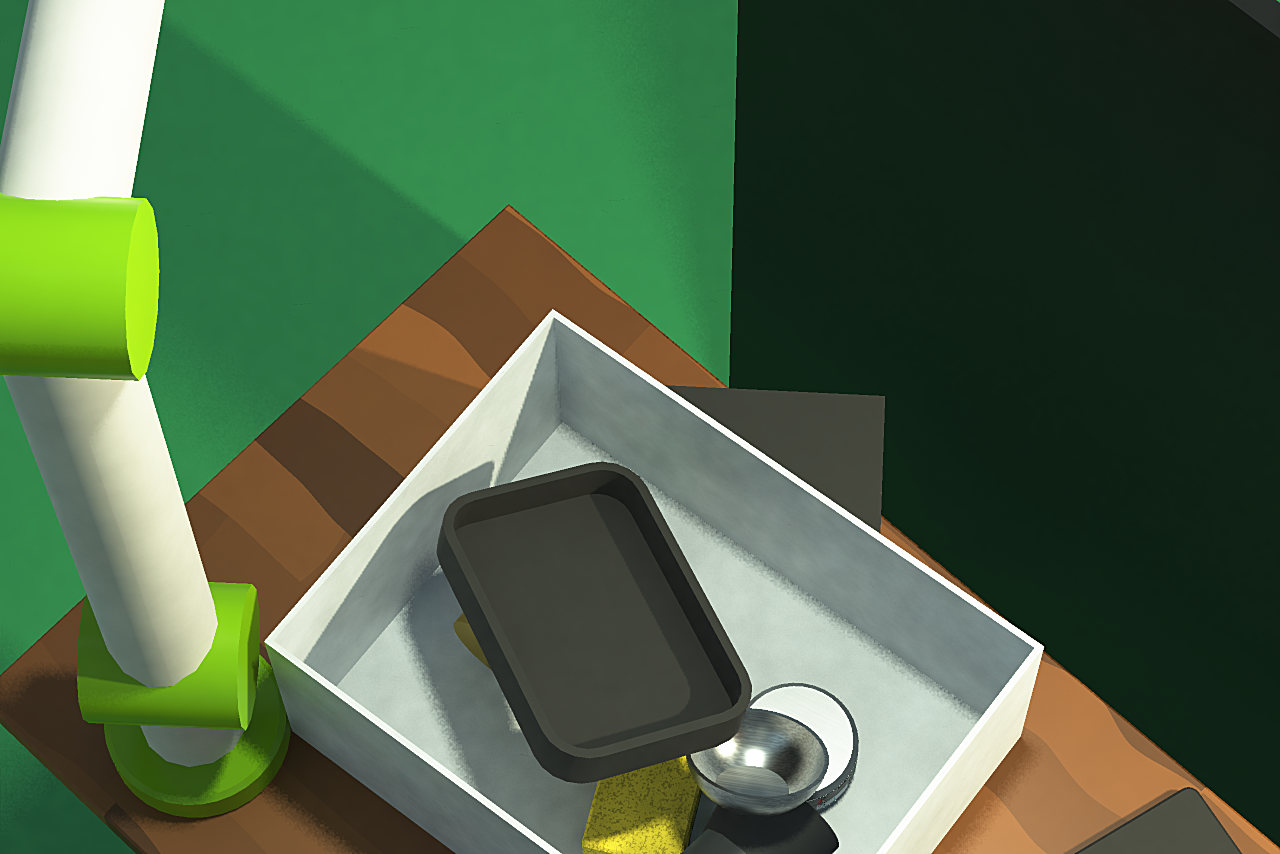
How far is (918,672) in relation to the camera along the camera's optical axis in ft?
7.706

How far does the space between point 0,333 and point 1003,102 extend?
924 millimetres

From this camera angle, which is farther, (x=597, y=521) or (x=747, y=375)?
(x=747, y=375)

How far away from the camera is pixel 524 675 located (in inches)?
85.44

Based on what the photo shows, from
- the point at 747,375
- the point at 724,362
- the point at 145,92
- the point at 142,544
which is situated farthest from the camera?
the point at 724,362

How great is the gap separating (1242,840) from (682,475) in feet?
1.490

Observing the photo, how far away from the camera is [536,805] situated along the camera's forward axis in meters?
2.312

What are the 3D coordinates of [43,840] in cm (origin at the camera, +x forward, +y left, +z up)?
(324.6, 56.9, -39.4)

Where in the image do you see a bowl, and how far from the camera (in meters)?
(762, 765), 2.235 meters

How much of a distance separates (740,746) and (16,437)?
1389 mm

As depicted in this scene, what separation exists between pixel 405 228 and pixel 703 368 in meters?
1.116

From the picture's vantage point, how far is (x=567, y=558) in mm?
2269

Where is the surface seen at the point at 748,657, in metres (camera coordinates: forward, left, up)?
(2.355, -0.075, -0.160)

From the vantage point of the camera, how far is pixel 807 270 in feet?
9.547

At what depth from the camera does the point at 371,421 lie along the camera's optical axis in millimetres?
2438

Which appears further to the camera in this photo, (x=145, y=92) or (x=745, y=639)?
(x=745, y=639)

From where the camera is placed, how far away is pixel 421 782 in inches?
86.77

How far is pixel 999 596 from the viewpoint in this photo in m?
3.127
